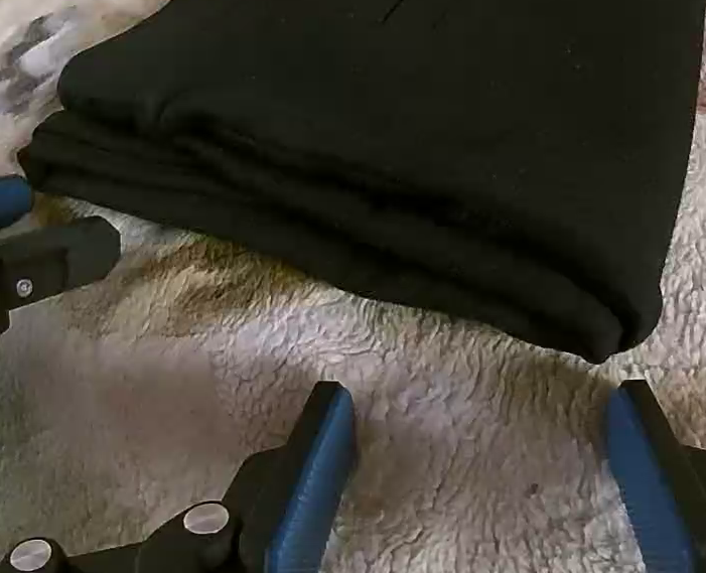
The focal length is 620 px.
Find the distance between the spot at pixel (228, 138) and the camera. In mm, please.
About 147 millimeters.
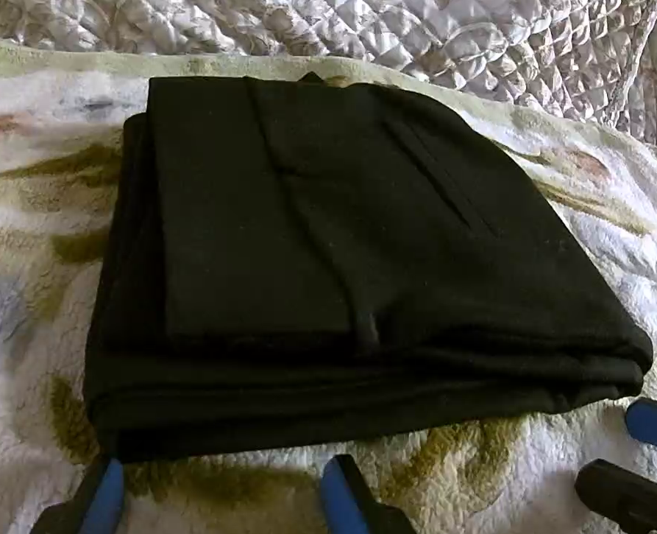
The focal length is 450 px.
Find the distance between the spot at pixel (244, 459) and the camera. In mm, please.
About 116 millimeters.
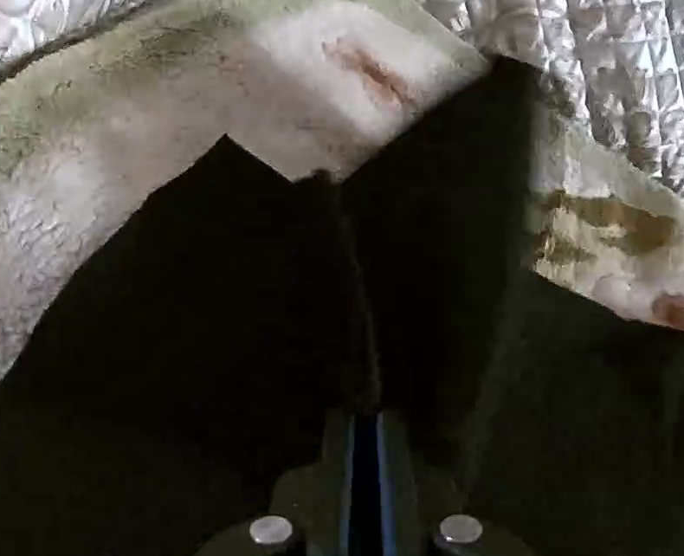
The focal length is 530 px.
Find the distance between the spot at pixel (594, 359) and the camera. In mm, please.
About 191 millimeters.
